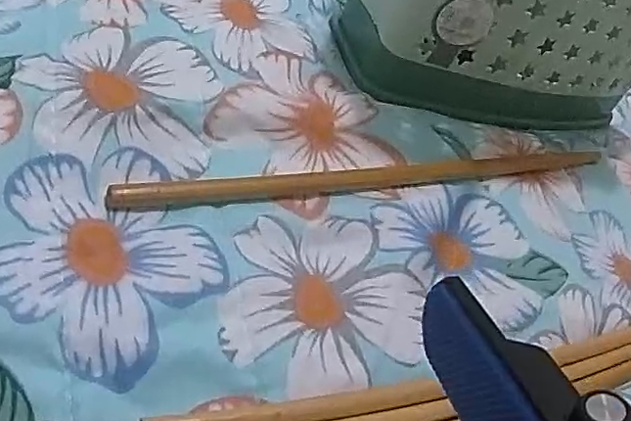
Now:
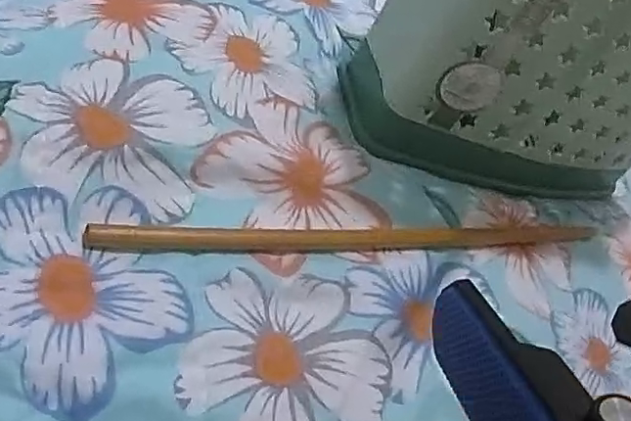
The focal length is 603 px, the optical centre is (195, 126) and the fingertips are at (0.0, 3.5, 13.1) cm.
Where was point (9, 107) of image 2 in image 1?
[15, 79]
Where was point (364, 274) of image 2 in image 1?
[388, 210]
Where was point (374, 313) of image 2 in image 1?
[403, 247]
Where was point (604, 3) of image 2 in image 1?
out of view
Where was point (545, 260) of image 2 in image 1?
[557, 186]
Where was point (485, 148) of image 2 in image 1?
[485, 82]
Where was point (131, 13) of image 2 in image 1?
out of view
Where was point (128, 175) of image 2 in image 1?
[142, 135]
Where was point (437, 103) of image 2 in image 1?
[435, 40]
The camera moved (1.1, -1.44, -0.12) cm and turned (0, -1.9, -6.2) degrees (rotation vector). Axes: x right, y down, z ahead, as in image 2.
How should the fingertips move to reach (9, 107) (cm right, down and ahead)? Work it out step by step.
Same point in image 1: (15, 79)
Lens distortion: small
Corrected for the turn = (15, 79) rotated by (0, 1.9, 6.2) degrees = (43, 62)
Shift in y = 62 − 107 = -45 px
Pixels from centre = 62 − 126 = -64 px
Depth = (focal length × move down − pixels from centre × move ahead) ÷ shift = (603 × (-1.44) − (-64) × (-0.12)) ÷ (-45) = (-868.32 − 7.68) ÷ (-45) = -876 ÷ (-45) = 19.5 cm
Right of the camera ≈ -6.2 cm
Down from the camera ≈ -0.6 cm
From the fingertips = (right, down, depth) − fingertips = (-6.2, -0.6, 19.5) − (0.0, 3.5, 13.1) = (-6.2, -4.1, 6.4) cm
If I closed now, would that point be between the fingertips? no
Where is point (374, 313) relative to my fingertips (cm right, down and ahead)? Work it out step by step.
Same point in image 1: (403, 247)
Lens distortion: too large to triangulate
Depth by eye ≈ 18.9 cm
Right of the camera ≈ 6.0 cm
Down from the camera ≈ 6.3 cm
From the fingertips = (right, down, depth) − fingertips = (6.0, 6.3, 18.9) − (0.0, 3.5, 13.1) = (6.0, 2.8, 5.8) cm
If I closed now, would that point be between the fingertips? no
